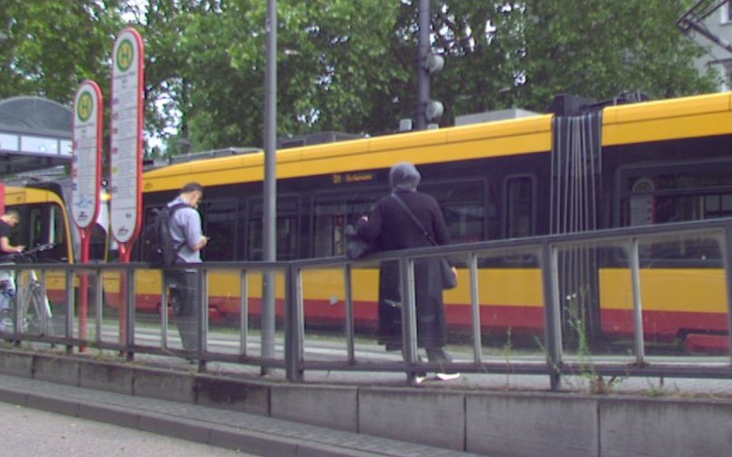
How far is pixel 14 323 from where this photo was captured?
10.6m

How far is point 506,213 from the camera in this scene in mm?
12900

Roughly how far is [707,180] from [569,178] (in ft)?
8.17

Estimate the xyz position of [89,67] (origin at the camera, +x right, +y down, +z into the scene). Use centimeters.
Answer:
(-1128, -643, 3816)

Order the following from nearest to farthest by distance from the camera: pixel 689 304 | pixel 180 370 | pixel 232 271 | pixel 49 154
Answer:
pixel 232 271 → pixel 180 370 → pixel 689 304 → pixel 49 154

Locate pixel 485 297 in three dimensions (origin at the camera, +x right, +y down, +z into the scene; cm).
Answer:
(81, 45, 608)

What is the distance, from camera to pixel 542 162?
41.3 feet

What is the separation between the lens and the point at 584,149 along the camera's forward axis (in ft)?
39.7

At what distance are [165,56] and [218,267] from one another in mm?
27644

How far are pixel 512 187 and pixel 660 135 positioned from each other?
7.91 ft

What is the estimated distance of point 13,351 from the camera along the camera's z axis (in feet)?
34.7

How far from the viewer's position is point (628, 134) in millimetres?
11561

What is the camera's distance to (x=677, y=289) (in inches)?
432

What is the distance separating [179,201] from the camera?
856cm

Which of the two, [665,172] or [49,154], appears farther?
[49,154]

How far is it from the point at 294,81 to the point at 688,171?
17.0 meters

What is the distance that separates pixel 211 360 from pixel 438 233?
2619 millimetres

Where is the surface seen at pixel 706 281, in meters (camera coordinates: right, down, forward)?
(4.11, 0.62, 10.69)

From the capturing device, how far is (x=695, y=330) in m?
10.8

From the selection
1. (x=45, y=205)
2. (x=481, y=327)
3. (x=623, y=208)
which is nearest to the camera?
(x=481, y=327)

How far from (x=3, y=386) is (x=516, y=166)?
709cm

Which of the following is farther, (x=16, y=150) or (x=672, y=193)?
(x=672, y=193)
